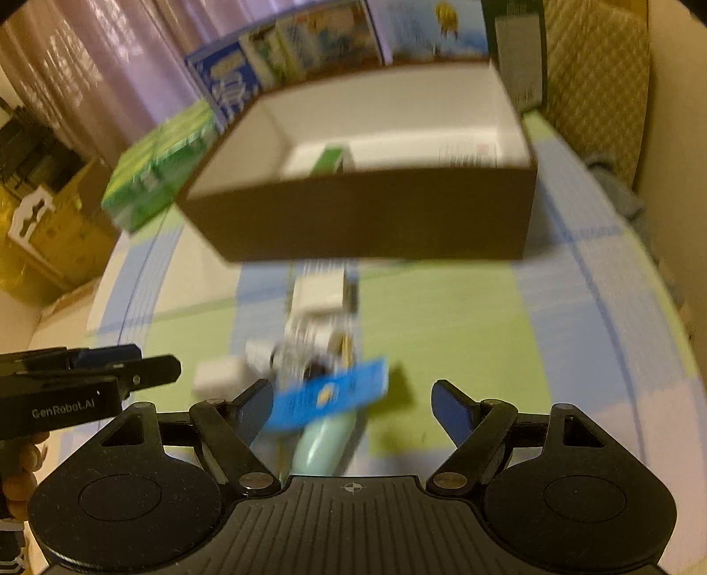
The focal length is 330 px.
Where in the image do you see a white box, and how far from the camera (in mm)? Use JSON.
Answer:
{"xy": [318, 290], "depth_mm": 306}

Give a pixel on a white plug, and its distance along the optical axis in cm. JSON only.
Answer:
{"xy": [219, 376], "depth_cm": 25.7}

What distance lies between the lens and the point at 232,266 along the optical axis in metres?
0.394

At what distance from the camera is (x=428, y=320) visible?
0.286 m

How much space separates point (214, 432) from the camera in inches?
2.96

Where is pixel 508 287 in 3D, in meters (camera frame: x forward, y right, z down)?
(0.278, 0.142, -0.017)

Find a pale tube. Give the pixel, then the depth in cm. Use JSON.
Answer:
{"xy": [324, 445], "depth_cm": 22.5}

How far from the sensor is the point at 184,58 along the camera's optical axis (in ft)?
1.122

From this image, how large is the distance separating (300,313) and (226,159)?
0.770 ft

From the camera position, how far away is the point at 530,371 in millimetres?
235

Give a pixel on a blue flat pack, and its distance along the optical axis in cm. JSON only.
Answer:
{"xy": [327, 393], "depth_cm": 24.6}

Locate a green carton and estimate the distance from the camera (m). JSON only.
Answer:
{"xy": [329, 159], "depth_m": 0.354}

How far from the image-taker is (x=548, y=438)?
66 mm

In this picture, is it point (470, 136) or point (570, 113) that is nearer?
point (470, 136)

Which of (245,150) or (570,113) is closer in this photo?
(245,150)

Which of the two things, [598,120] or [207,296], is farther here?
[598,120]

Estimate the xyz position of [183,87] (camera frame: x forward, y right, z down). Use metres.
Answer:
(1.128, -0.779, -1.002)

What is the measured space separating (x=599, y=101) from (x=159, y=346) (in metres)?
0.918

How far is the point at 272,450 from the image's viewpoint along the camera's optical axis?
261 millimetres

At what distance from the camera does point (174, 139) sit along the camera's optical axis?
47.6 cm

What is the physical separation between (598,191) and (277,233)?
37.5 cm

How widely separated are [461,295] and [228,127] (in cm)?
35.3
